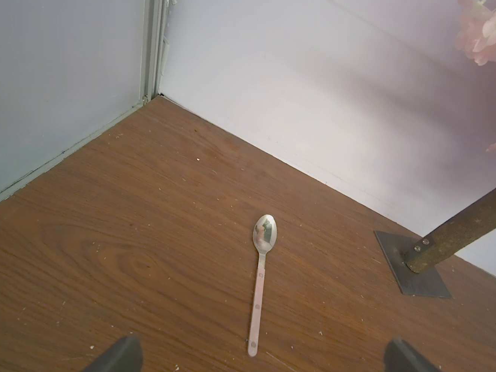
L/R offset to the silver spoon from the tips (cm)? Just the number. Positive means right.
1.0
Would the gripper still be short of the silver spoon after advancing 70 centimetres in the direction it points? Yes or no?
No.
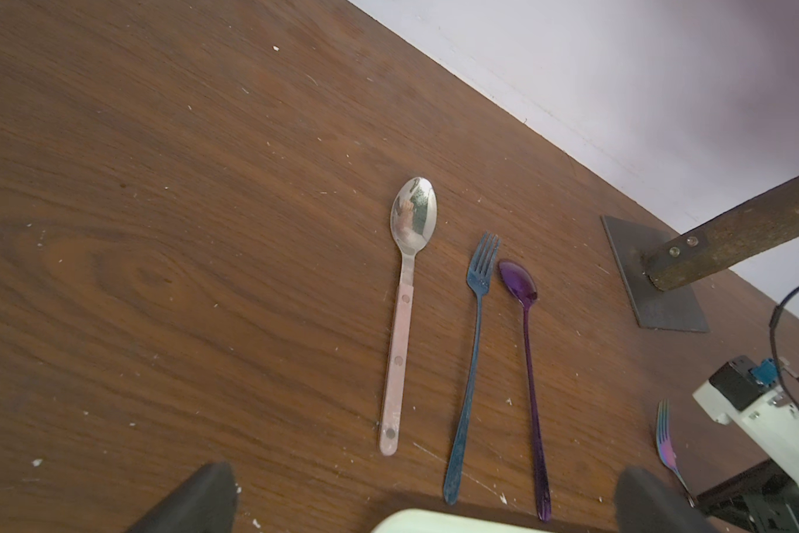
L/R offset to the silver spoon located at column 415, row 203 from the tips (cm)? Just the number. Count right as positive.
-0.5
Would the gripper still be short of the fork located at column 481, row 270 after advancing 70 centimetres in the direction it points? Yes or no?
No.
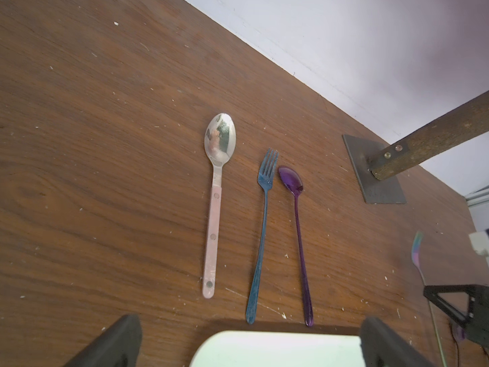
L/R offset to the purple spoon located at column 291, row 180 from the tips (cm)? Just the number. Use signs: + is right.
6.8
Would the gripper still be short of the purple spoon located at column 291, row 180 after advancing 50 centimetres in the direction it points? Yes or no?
No.
